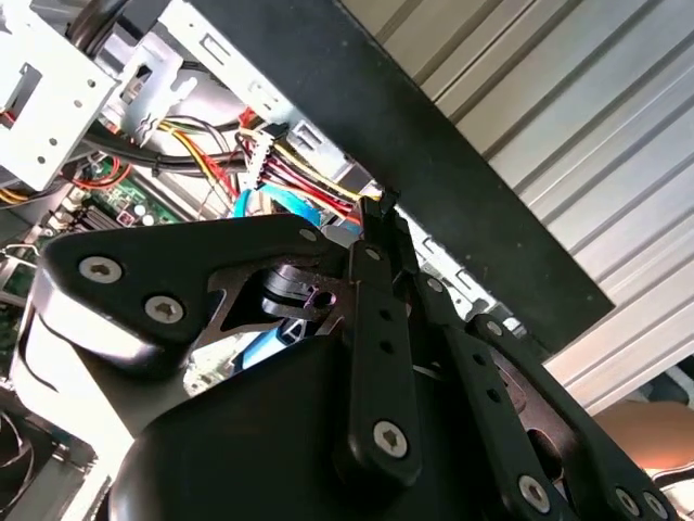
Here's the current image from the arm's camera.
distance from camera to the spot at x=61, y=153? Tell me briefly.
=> 0.174 m or so.
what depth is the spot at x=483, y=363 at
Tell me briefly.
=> 0.095 m from the camera.
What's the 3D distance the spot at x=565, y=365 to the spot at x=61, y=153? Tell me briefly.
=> 0.445 m
